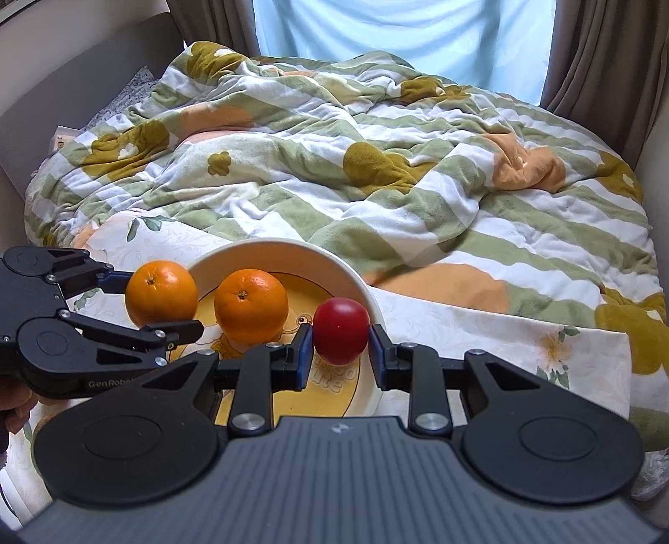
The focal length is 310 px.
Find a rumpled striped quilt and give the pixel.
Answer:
(376, 168)

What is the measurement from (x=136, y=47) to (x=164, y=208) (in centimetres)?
102.8

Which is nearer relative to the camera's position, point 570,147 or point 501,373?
point 501,373

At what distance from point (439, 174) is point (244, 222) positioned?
372mm

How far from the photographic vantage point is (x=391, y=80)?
2.766ft

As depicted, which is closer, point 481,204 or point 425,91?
point 481,204

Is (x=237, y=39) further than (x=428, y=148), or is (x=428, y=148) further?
(x=237, y=39)

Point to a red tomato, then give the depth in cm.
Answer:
(341, 331), 13.0 cm

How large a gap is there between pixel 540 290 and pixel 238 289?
0.410 meters

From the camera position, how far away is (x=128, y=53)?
92.8 centimetres

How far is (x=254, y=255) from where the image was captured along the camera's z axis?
0.859ft

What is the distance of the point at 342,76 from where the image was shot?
85.2 centimetres

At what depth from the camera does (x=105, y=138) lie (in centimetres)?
74.7

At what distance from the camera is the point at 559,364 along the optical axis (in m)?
0.201

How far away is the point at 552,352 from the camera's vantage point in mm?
209

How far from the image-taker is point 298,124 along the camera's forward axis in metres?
0.731

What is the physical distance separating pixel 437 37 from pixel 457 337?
1225mm

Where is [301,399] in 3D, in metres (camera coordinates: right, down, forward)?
(-0.027, 0.101, 0.205)

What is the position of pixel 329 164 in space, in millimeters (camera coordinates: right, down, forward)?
(-19, -187, 611)
